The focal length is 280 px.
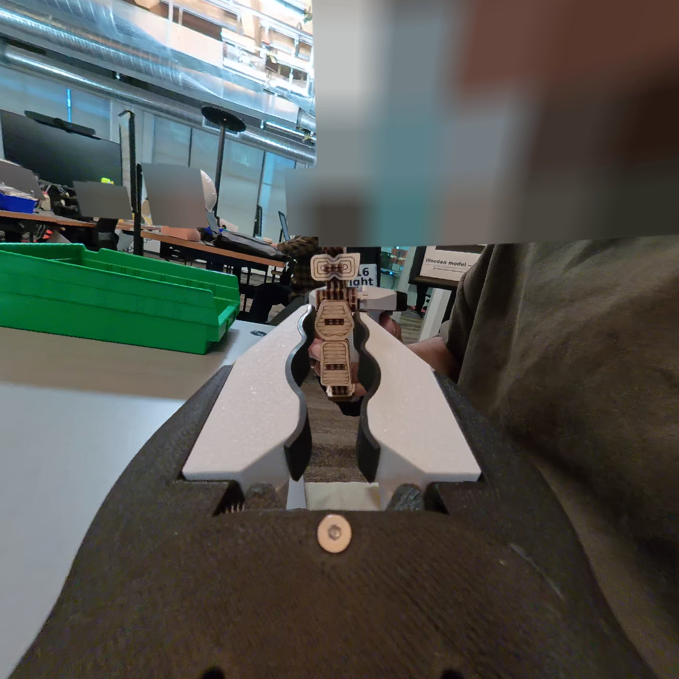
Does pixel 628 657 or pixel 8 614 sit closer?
pixel 628 657

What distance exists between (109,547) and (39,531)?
18.5cm

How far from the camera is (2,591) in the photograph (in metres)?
0.14

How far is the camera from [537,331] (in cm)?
23.2

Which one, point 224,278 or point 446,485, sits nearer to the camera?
point 446,485

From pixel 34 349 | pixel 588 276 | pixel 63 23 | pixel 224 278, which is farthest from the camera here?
pixel 63 23

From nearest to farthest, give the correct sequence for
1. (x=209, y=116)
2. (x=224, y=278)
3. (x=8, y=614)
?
(x=8, y=614)
(x=224, y=278)
(x=209, y=116)

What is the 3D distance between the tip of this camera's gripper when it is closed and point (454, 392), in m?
0.08

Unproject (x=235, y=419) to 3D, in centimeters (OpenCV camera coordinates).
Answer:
(-2.8, 2.1, 7.6)

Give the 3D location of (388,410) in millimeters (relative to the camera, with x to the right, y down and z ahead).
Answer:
(14, 20, 79)

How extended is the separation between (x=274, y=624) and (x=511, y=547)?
4.2cm

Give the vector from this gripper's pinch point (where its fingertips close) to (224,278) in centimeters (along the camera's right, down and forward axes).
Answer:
(-23.6, -11.0, 43.0)

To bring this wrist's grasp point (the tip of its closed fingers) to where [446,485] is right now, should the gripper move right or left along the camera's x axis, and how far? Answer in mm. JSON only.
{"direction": "right", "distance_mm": 23}

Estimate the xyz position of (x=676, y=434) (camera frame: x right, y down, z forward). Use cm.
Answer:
(15.7, 4.4, 13.3)

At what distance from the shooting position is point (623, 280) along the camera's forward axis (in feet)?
0.58

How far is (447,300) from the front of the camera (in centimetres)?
302.5

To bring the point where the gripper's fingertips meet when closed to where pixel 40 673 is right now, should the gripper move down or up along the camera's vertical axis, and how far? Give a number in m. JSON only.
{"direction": "down", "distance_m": 0.060}

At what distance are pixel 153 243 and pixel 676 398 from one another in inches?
221.29

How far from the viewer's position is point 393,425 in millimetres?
75

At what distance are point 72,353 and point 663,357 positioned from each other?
1.763ft

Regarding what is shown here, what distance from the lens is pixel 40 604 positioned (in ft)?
0.44

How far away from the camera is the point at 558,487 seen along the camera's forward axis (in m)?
0.19

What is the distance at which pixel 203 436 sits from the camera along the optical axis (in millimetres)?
72

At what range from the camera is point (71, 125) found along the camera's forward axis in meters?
4.41

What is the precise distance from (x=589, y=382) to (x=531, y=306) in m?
0.09

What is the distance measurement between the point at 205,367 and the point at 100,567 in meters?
0.38
